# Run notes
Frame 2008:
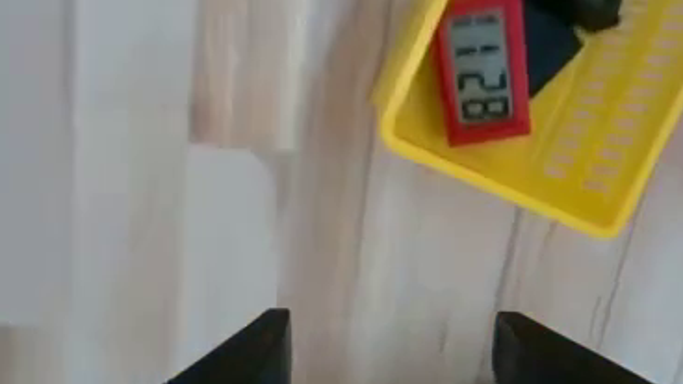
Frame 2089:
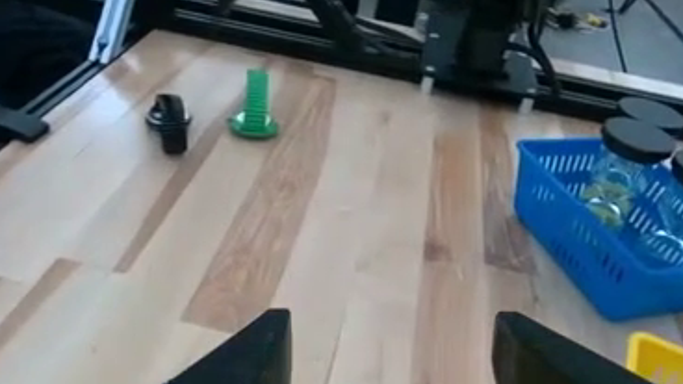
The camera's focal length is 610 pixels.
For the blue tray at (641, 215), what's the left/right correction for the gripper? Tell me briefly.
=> Probably 20.7 centimetres right.
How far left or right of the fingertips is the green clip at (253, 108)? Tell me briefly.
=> Around 8.1 centimetres left.
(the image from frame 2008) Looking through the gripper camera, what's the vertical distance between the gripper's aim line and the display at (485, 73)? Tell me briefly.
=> Looks like 3.2 centimetres up.
